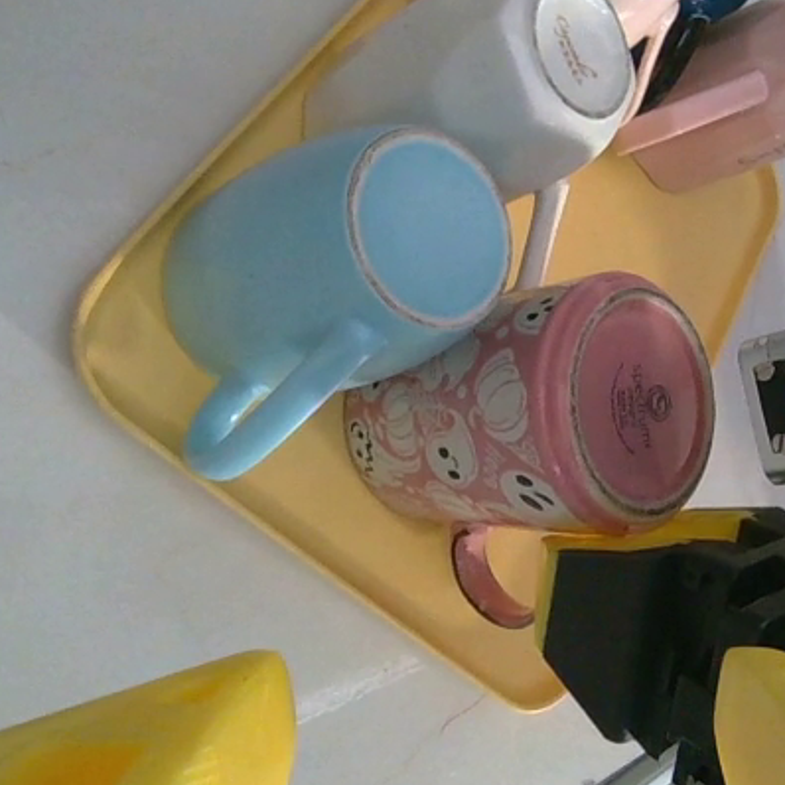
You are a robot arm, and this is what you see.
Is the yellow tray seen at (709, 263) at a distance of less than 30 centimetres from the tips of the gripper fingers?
no
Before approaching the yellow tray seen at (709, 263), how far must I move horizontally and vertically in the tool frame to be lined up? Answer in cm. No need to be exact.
right by 13; down by 6
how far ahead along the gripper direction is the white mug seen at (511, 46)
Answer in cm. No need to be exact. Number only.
18
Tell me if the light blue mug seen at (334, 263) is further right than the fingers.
no
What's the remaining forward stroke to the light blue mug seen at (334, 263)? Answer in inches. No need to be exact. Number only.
5
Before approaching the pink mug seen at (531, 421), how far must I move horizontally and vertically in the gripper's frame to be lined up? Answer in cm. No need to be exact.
right by 1; down by 3
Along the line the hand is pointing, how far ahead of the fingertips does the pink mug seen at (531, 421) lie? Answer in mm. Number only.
123
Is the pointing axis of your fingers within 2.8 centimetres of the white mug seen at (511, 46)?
no
